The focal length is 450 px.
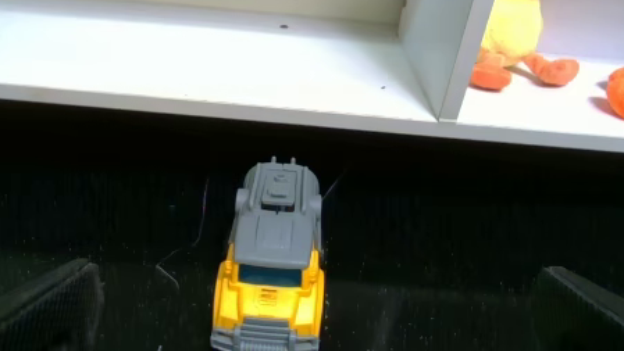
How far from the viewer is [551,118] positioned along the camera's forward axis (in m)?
0.319

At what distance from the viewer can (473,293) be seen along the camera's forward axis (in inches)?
12.03

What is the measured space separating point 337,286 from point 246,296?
0.292 feet

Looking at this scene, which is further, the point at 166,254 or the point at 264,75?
the point at 264,75

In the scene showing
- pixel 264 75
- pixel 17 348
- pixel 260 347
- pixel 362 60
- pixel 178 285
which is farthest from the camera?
pixel 362 60

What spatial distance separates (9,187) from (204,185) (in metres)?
0.150

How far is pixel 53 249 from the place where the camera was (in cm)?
29.2

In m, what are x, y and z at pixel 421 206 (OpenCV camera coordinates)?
(0.090, 0.025, 0.377)

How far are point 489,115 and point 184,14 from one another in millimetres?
292

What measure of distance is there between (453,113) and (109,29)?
11.35 inches

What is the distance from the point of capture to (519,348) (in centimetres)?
27.4

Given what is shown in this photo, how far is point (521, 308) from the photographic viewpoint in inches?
11.79

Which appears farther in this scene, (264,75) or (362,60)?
(362,60)

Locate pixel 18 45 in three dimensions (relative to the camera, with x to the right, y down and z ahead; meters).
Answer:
(-0.226, -0.100, 0.329)

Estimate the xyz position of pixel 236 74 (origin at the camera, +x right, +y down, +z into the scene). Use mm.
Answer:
(-55, -75, 325)

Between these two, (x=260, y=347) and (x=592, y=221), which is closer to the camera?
(x=260, y=347)

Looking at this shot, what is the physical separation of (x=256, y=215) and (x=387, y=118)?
0.113m

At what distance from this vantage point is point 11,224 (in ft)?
1.005

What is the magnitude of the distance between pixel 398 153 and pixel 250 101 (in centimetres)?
19.0

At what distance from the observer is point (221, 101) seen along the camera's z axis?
11.36 inches

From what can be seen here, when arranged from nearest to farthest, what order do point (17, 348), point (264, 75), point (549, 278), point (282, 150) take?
point (17, 348) → point (549, 278) → point (264, 75) → point (282, 150)

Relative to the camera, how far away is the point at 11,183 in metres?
0.341

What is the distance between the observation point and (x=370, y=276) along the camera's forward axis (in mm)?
307
